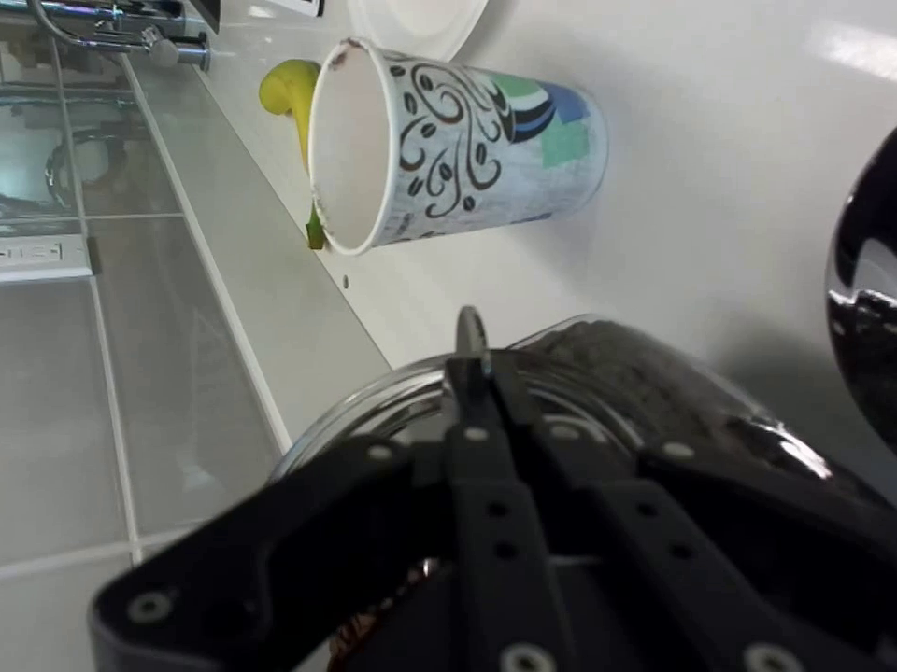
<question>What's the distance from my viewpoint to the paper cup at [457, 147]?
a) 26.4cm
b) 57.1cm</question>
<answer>a) 26.4cm</answer>
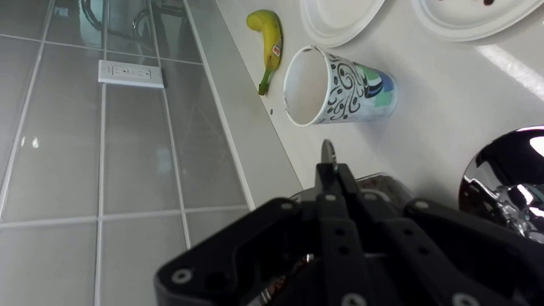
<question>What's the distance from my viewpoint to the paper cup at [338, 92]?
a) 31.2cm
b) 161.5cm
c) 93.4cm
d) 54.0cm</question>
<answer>a) 31.2cm</answer>
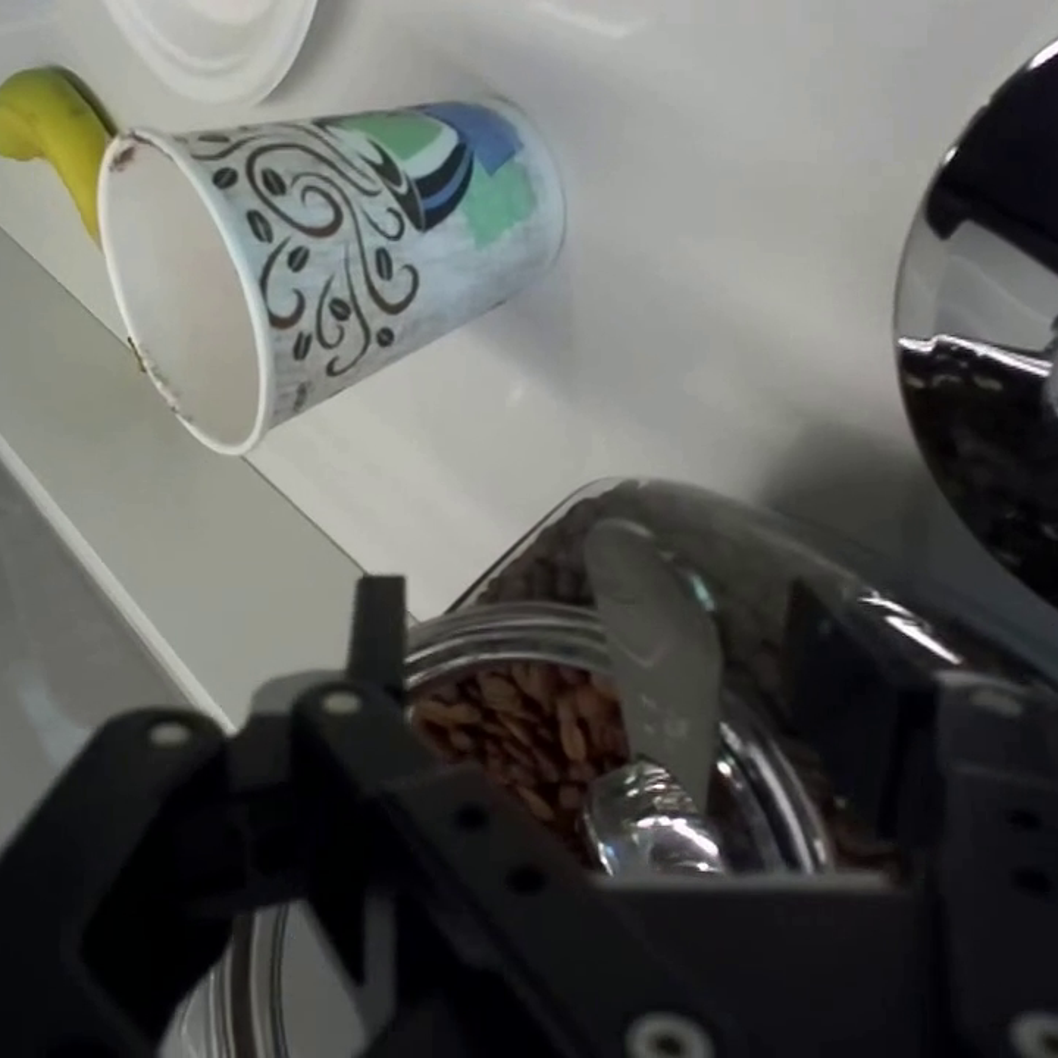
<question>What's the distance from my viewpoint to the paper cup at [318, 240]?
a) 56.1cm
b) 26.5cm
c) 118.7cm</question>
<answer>b) 26.5cm</answer>
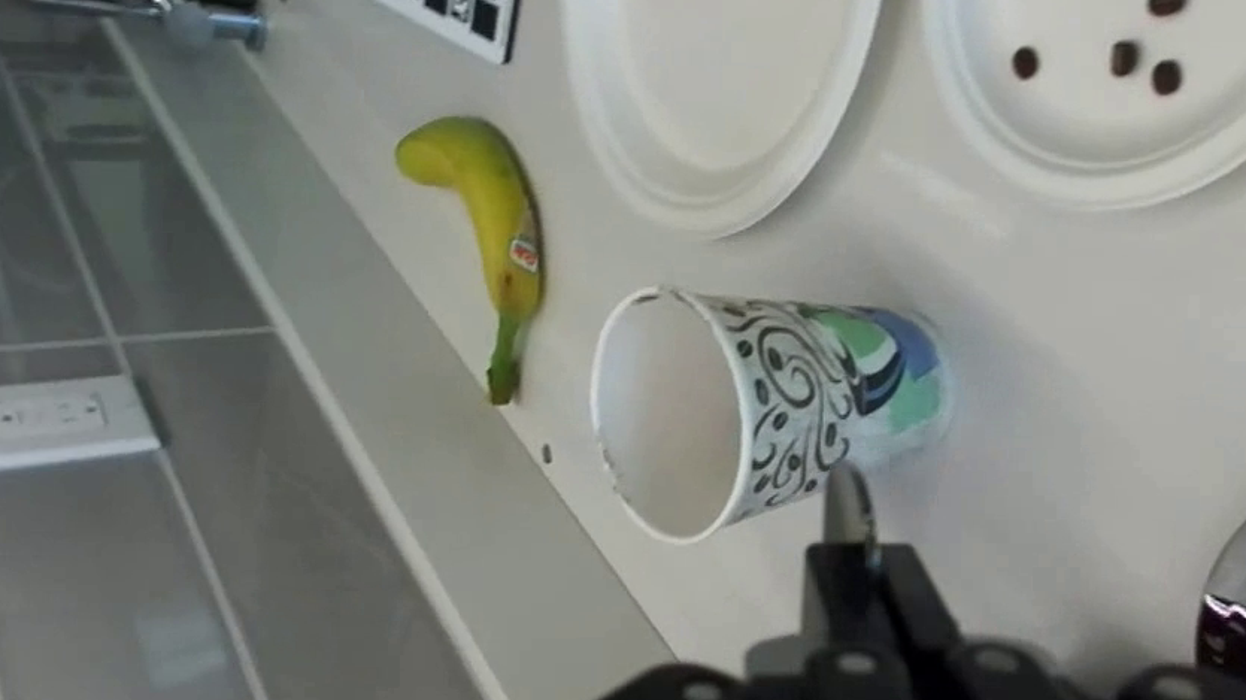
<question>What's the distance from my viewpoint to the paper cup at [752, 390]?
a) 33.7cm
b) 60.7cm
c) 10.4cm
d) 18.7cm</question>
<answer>a) 33.7cm</answer>
